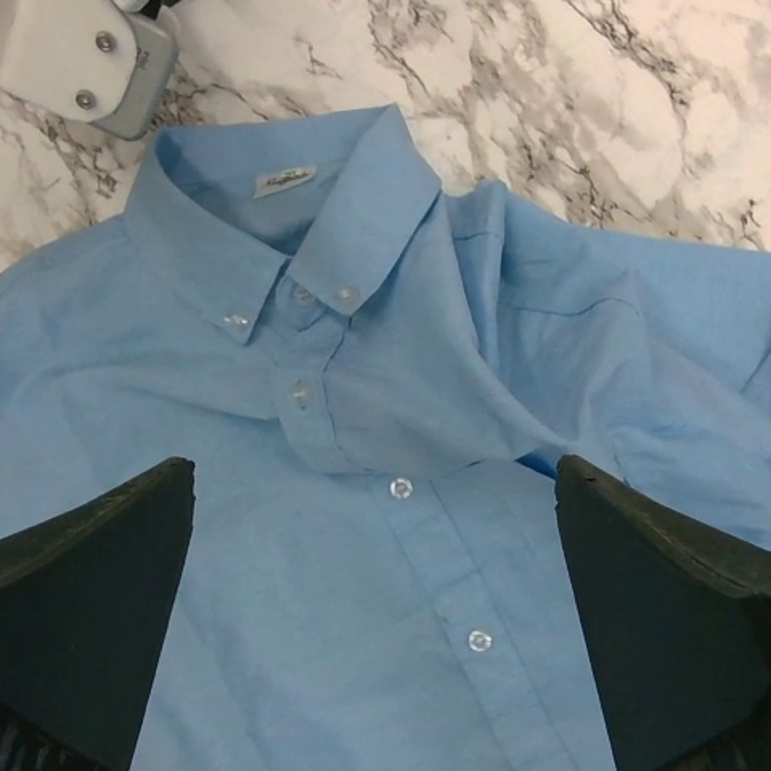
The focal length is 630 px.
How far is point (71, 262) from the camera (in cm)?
32.4
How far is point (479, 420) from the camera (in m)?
0.234
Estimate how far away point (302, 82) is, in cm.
33.8
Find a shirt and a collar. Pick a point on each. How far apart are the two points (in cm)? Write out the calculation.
Shirt: pixel (373, 354), depth ≈ 28.5 cm
Collar: pixel (220, 269), depth ≈ 30.3 cm
Difference in the image plane ≈ 8.5 cm
Depth difference = 30.3 - 28.5 = 1.8 cm
Straight-line distance = sqrt(difference in the image plane^2 + depth difference^2) = sqrt(8.5^2 + 1.8^2) = 8.7 cm
